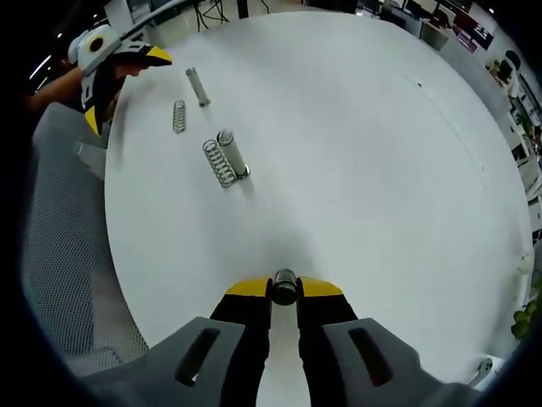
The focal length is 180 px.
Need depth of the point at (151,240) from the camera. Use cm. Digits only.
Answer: 14.7
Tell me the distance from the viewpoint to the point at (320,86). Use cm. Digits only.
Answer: 20.3
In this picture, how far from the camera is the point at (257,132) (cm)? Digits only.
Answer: 17.9
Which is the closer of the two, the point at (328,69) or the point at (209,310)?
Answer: point at (209,310)
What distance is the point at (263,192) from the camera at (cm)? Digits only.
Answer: 15.9
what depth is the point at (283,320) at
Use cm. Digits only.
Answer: 12.6
